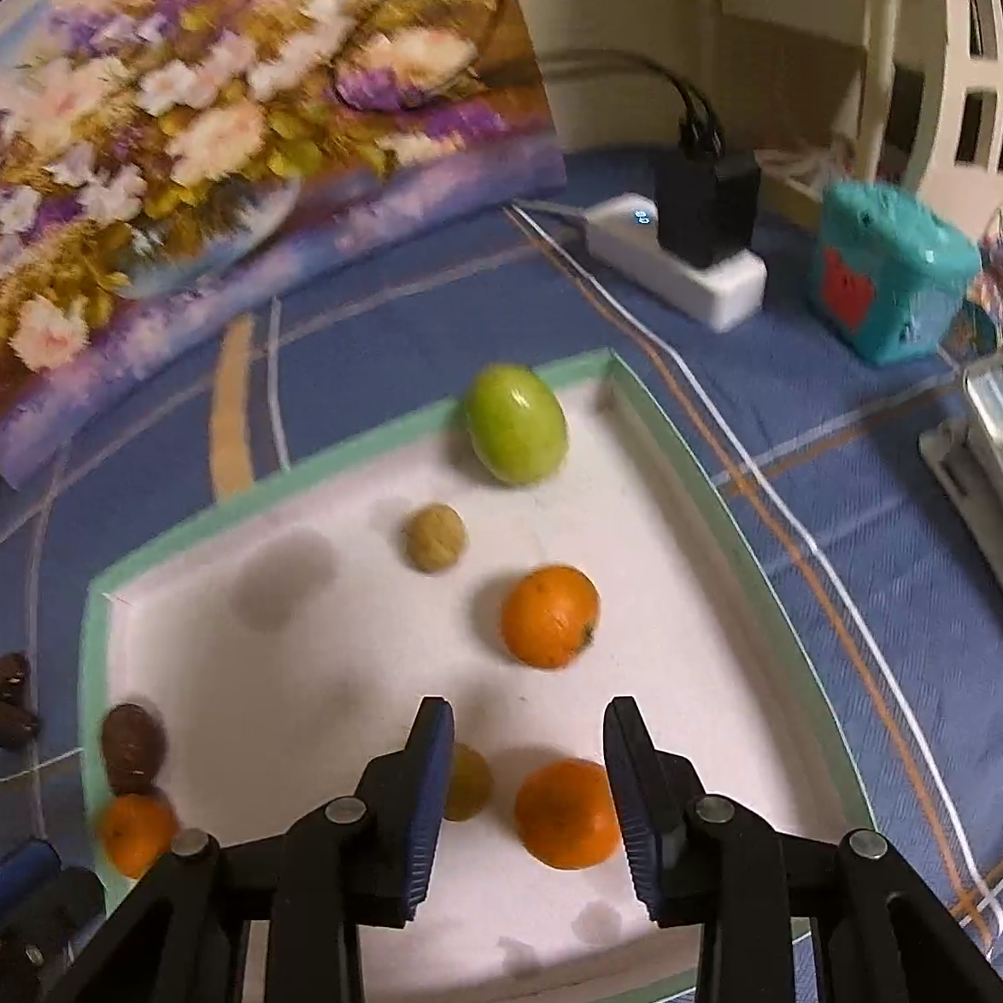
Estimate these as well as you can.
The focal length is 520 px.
Q1. Not the length, the width: how wide is the green fruit at pixel <517, 424> (cm)? Just the number.
A1. 3.8

Q2. Is the breadth of the small tan fruit at pixel <436, 537> smaller than 6 cm? Answer yes or no.
A2. yes

Q3. If you measured from the camera, would the small tan fruit at pixel <436, 537> or the small olive fruit at pixel <466, 780> be closer?
A3. small olive fruit

Q4. Length of the straight line joining the power strip at pixel <677, 270> and the teal box at pixel <889, 273> (cm)? Just the number.
A4. 11.6

